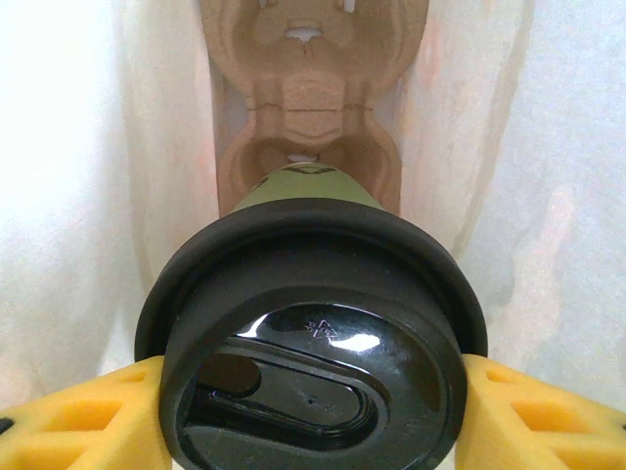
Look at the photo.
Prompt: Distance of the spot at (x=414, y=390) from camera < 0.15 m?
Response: yep

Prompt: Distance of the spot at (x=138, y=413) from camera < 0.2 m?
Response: yep

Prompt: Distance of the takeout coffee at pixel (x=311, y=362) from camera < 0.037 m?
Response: nope

